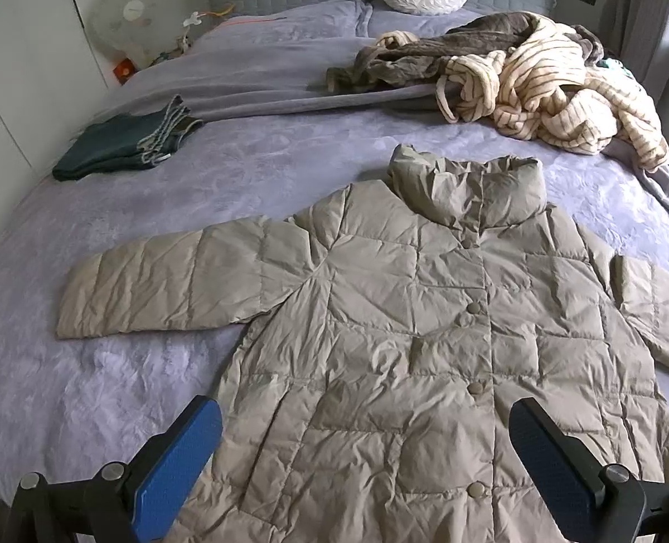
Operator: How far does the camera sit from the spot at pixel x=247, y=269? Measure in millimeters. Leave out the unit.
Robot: 415
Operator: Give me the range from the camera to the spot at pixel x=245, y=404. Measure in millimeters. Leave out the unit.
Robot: 318
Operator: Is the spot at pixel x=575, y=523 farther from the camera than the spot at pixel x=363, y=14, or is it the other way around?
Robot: spot at pixel x=363, y=14
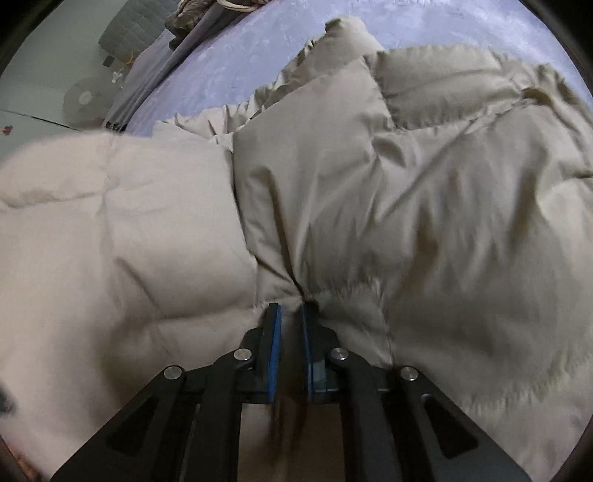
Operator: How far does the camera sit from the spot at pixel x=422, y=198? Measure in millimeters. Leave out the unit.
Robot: 76
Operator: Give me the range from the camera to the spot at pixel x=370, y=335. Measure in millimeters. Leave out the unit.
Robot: 86
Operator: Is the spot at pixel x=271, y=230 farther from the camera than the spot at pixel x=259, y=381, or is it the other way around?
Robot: spot at pixel x=271, y=230
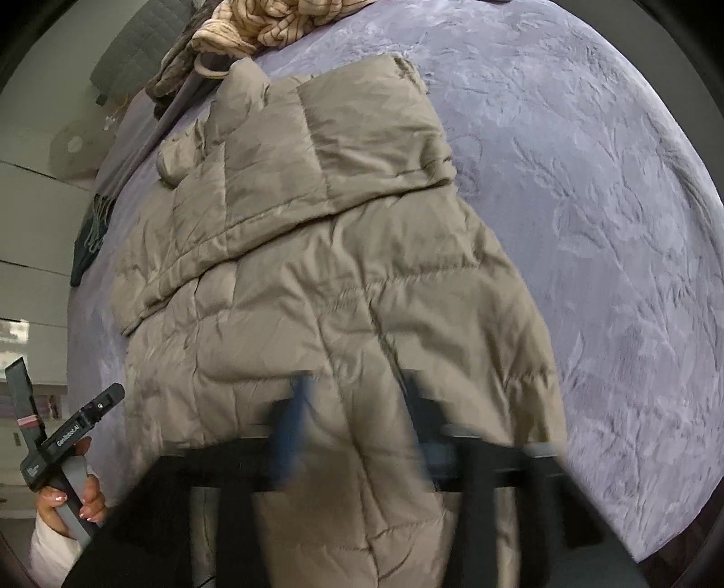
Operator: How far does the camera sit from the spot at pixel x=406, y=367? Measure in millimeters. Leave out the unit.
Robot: 151
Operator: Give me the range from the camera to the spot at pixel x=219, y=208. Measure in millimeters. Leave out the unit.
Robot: 223
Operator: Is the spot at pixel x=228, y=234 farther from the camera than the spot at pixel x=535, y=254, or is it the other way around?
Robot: spot at pixel x=228, y=234
